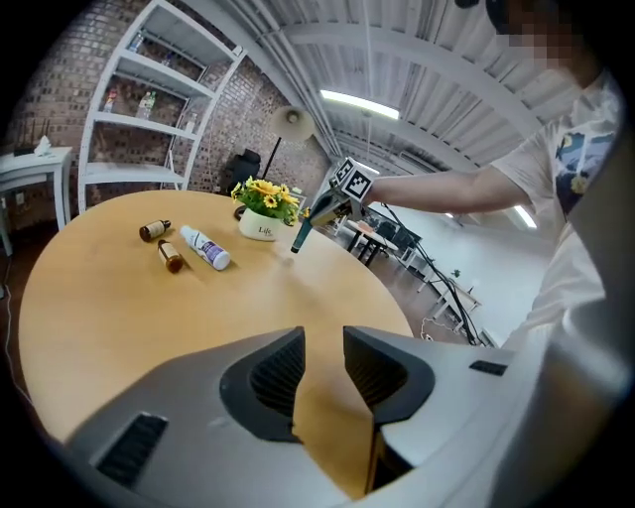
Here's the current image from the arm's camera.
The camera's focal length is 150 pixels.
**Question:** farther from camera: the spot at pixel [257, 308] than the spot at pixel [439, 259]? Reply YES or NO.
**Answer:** NO

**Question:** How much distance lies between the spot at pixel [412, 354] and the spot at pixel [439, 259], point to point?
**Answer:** 233.5 in

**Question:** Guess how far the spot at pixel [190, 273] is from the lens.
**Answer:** 8.4 in

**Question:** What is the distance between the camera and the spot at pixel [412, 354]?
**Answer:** 2.5 in

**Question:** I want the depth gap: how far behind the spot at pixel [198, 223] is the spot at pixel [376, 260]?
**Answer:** 152.5 in

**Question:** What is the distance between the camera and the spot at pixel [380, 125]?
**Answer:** 85.2 in

